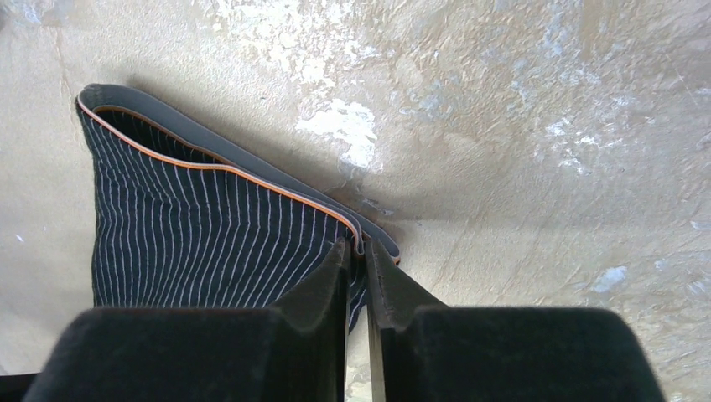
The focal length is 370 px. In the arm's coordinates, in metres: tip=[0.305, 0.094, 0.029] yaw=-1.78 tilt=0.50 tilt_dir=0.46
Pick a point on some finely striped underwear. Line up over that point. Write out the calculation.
Finely striped underwear: pixel (218, 230)
Going straight down, the gripper lands at: (372, 220)
Gap right in the picture ≈ -0.082 m
Gap up in the picture ≈ -0.017 m
Picture right, in the arm's axes = (cos(yaw), sin(yaw)) = (cos(-1.78), sin(-1.78)) = (-0.208, -0.978)
Picture up, in the arm's axes = (-sin(yaw), cos(yaw)) = (0.978, -0.208)
Move = gap right · picture right + gap up · picture up = -0.082 · (-0.208, -0.978) + (-0.017) · (0.978, -0.208) = (0.000, 0.084) m
New position = tip + move = (0.305, 0.094) + (0.000, 0.084) = (0.305, 0.178) m
Distance to move = √(0.000² + 0.084²) = 0.084 m
Lined up to begin with (within 0.02 m)? 0.084 ≥ 0.02, so no
